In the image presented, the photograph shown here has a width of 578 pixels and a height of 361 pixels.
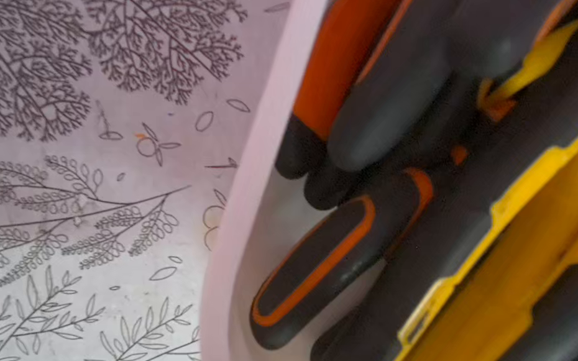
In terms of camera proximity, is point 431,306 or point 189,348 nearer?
point 431,306

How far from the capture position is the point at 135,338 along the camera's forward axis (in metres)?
0.141

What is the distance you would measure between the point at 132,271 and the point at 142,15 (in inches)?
2.96

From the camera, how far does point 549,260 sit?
0.101m

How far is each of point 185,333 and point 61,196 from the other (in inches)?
2.26

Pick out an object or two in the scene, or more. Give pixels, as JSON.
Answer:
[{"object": "pliers", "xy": [541, 219]}]

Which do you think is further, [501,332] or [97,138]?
[97,138]

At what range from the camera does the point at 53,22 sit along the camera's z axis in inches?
5.29

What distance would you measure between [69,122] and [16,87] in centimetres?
1.6

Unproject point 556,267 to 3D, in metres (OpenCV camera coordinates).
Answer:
(0.068, 0.021, 0.100)

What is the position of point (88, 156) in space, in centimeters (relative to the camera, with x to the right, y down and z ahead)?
(-6.2, -0.6, 13.7)

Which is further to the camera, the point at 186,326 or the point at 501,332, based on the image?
the point at 186,326

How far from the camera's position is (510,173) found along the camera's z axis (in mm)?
92

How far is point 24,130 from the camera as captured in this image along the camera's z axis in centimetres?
13.4

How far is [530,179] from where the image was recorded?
91 mm

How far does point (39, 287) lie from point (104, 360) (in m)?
0.030

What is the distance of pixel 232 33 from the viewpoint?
14.3 cm

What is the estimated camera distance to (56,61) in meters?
0.135
